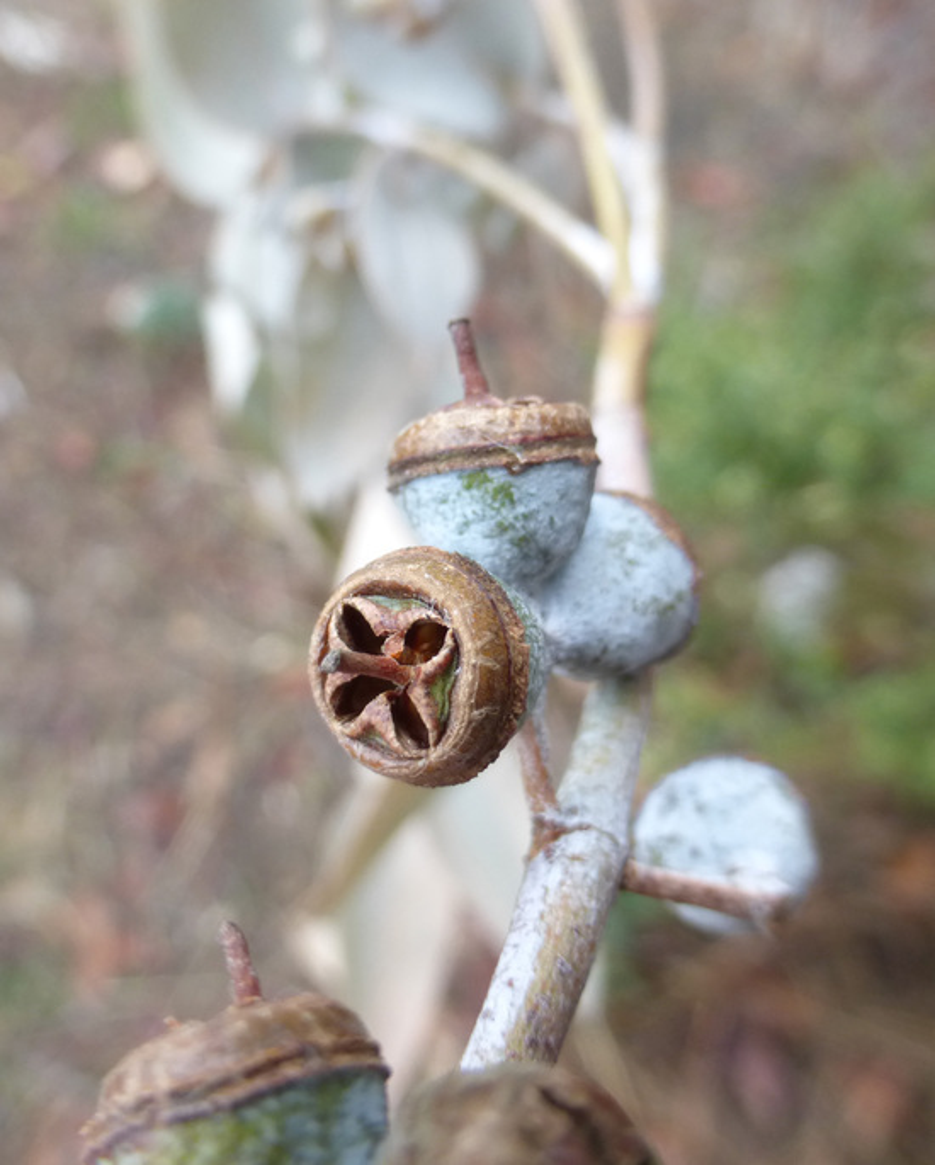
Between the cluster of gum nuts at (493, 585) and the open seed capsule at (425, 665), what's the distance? 0.7 cm.
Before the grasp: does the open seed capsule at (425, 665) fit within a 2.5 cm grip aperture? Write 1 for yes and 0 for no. 1
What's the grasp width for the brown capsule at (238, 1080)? 1.2 cm.
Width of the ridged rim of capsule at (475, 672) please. 1.2 cm.
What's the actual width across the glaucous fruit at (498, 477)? 1.2 cm.
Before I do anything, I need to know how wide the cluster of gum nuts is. 2.3 cm.
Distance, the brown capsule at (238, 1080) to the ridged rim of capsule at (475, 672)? 2.3 cm.
